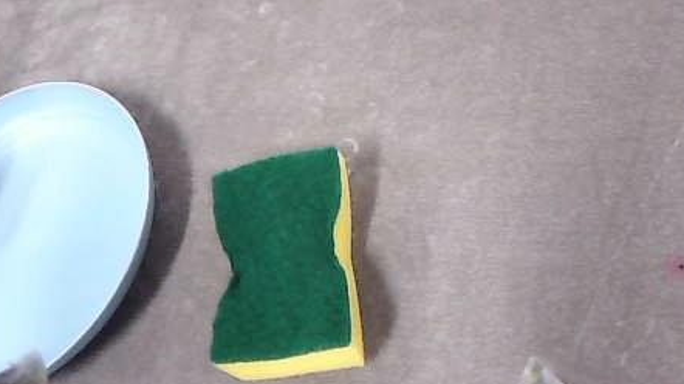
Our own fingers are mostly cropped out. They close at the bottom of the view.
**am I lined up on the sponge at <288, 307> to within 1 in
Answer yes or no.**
No.

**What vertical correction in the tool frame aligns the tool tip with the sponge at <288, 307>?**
The gripper should go 6.3 cm down.

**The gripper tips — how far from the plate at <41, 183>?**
About 34.1 cm straight-line.

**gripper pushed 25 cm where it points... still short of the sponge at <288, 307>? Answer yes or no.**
No.

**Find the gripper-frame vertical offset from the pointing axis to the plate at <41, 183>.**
Go 4.9 cm down.

